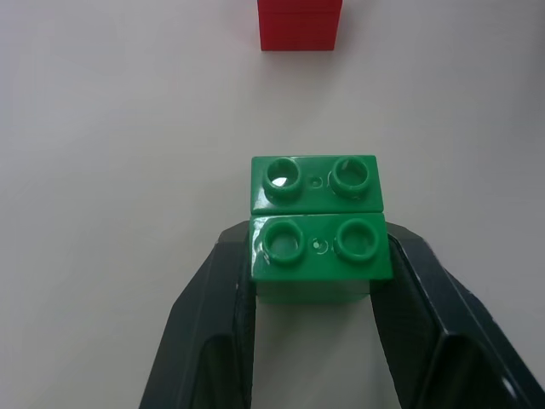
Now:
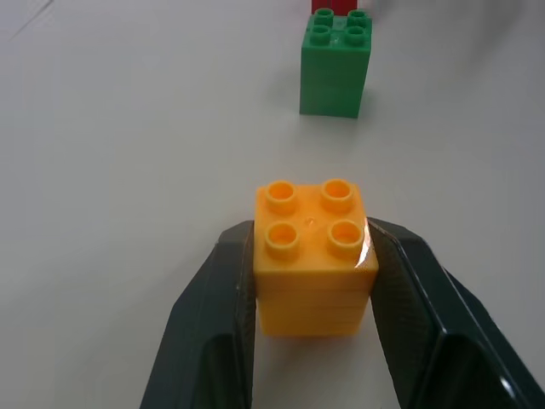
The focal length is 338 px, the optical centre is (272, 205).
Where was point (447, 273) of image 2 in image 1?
on the gripper
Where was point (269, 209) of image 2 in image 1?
moved
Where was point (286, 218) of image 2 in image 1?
moved
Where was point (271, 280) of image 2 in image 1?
moved
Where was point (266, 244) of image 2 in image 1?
moved
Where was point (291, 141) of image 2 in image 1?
hidden
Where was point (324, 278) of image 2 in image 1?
moved
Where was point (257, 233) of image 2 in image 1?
moved
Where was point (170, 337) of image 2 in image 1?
on the gripper
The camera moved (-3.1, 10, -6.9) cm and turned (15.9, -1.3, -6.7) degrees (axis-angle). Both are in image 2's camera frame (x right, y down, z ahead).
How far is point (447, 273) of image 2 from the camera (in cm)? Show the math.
Match in image 1: it moves with the camera, so can't triangulate
Depth by eye ≈ 6.6 cm
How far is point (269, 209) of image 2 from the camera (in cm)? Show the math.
Match in image 1: it moved, so can't triangulate
Depth by eye ≈ 9.3 cm
